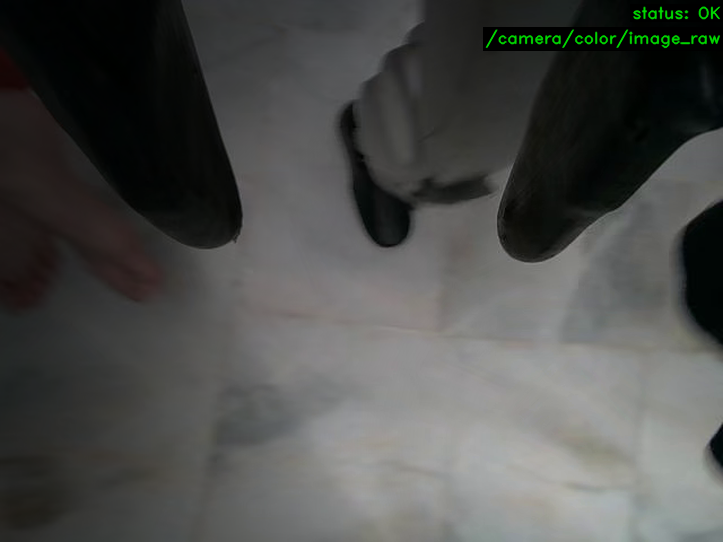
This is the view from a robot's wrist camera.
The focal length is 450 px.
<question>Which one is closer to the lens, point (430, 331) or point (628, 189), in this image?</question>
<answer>Point (628, 189).</answer>
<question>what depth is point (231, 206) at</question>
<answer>About 0.098 m.</answer>
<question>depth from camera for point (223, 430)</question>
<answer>About 0.565 m.</answer>
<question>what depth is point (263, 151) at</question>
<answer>About 0.566 m.</answer>
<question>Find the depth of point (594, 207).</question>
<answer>About 0.077 m.</answer>
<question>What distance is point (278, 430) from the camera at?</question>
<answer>About 0.570 m.</answer>
